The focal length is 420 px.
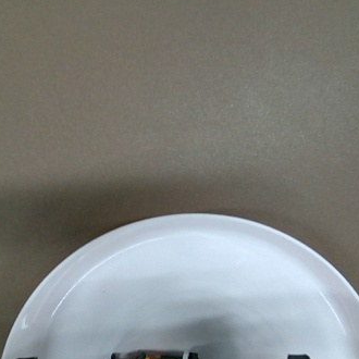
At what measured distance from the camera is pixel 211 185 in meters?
0.20

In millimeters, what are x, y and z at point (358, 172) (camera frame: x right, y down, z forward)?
(88, -3, 204)

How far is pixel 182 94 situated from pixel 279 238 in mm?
82

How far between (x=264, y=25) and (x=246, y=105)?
0.123 feet

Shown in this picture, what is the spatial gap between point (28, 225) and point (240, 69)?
127 millimetres

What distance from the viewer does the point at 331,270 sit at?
190 millimetres

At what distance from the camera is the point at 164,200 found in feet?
0.67

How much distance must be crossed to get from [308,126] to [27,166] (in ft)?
0.45

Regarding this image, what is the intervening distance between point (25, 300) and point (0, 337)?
0.076ft

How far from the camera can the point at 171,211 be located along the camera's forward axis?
0.20 metres

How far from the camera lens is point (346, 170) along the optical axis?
0.20 meters

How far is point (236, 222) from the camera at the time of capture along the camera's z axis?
192 millimetres

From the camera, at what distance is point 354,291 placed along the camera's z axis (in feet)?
0.68

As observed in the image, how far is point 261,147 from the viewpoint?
204 millimetres

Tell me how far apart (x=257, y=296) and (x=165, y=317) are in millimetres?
46

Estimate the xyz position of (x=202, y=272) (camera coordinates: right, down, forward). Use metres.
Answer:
(0.011, 0.045, 0.201)

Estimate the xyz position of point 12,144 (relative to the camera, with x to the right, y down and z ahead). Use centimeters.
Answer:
(-7.9, -1.7, 20.4)

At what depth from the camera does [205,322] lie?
0.20 m
